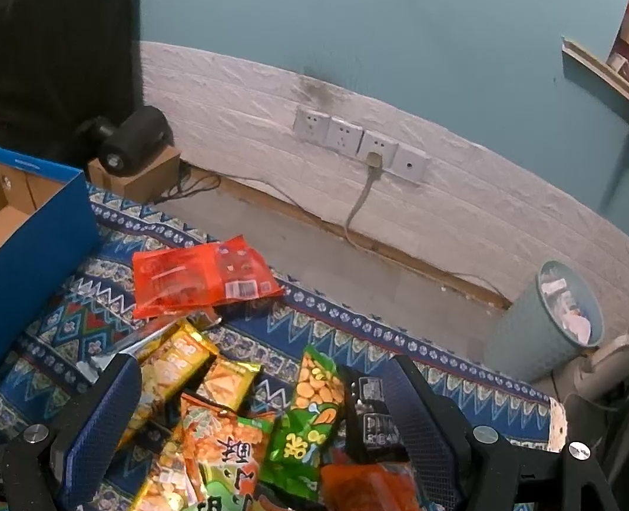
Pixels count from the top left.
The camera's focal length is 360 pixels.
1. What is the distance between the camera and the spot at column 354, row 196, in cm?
Around 96 centimeters.
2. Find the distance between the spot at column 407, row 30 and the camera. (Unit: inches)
Around 25 inches.
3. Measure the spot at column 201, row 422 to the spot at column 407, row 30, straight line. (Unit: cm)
Around 75 centimeters.
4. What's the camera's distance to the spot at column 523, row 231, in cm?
Around 82 centimeters.
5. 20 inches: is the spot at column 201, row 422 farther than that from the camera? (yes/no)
No.
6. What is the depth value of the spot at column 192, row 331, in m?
Around 0.34 meters.
